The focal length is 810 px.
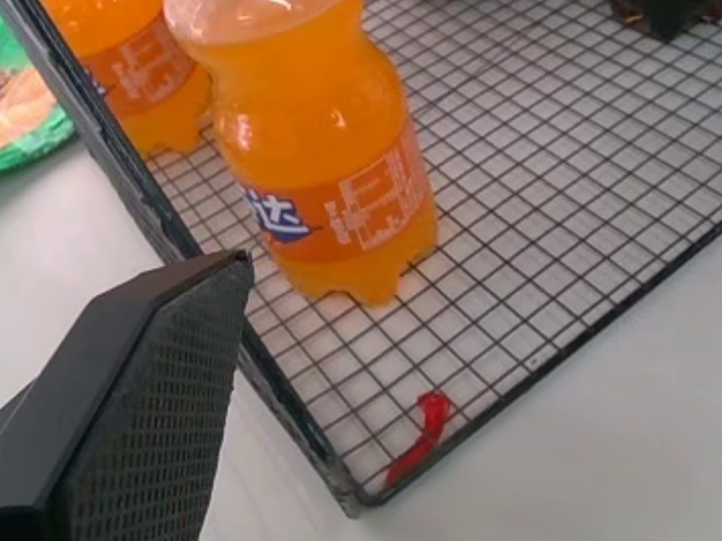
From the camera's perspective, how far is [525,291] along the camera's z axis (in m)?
0.277

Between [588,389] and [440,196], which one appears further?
[440,196]

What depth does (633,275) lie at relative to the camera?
0.267m

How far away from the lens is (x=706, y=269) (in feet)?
0.856

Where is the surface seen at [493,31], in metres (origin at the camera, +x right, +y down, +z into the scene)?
(0.065, -0.118, 0.384)

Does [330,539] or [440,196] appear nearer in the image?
[330,539]

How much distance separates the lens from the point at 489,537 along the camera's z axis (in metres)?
0.225

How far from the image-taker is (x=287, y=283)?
313mm

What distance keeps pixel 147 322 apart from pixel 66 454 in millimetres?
18

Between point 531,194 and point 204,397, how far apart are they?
0.771 feet

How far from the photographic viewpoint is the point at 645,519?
21.4cm

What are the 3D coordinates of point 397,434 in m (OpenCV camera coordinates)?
(0.012, 0.051, 0.256)

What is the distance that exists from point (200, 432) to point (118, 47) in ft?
0.923

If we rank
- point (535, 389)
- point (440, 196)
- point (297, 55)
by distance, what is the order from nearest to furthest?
point (297, 55) → point (535, 389) → point (440, 196)

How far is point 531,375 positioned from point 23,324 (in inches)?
8.20

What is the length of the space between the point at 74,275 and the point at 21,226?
0.174 ft

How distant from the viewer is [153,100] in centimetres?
35.8

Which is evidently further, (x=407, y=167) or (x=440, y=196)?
(x=440, y=196)

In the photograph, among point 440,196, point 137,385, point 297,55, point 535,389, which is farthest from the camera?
point 440,196

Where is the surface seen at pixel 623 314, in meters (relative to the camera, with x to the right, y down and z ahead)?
(0.086, 0.015, 0.260)

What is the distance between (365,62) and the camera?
23.3 cm

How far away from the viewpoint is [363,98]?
9.23 inches

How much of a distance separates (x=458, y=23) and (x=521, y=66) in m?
0.053
